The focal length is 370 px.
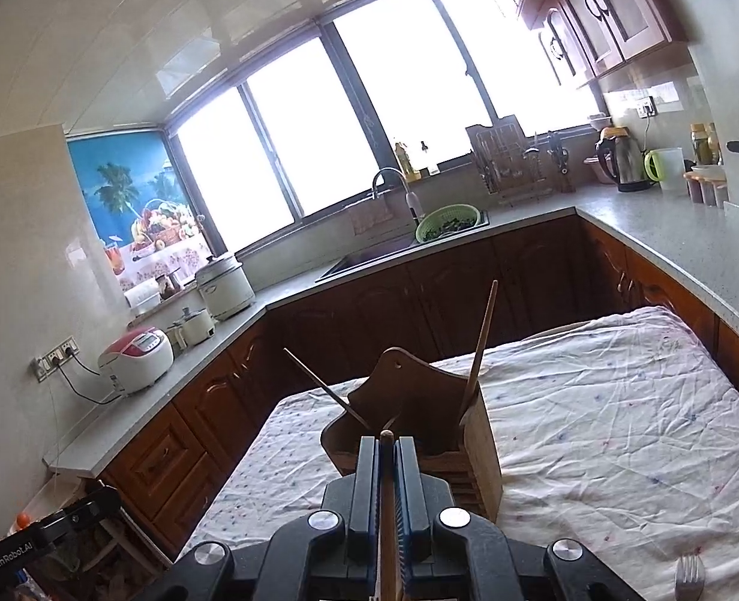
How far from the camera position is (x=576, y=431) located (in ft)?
1.183

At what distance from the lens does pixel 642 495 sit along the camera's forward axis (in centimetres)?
24.1

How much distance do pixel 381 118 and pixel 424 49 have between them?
1.660ft

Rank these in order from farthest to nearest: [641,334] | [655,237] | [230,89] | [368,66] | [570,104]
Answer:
[230,89], [368,66], [570,104], [655,237], [641,334]

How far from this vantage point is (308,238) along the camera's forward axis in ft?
7.087

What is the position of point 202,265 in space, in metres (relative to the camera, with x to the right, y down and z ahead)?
(-1.130, -0.267, 2.331)

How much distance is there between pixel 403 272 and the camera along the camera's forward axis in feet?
4.833

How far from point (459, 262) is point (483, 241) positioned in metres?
0.123

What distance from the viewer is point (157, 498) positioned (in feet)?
2.949

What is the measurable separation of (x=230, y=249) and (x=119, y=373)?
1.489 m

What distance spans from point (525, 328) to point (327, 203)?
1.413m

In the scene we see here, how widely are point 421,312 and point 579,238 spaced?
2.322 ft

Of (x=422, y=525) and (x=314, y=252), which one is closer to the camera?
(x=422, y=525)

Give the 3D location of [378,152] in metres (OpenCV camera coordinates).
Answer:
(0.048, -0.866, 2.033)

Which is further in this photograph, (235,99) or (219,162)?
(219,162)

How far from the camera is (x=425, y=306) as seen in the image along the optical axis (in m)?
1.507

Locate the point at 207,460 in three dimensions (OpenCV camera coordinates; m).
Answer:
(-0.587, 0.551, 1.143)

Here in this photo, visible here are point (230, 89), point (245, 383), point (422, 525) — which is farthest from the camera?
point (230, 89)

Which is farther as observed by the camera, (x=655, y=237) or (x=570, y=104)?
(x=570, y=104)

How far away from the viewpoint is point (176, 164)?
2291mm

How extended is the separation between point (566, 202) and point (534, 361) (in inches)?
41.28

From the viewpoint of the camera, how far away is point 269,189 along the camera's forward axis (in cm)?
229.6

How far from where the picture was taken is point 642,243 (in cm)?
64.7
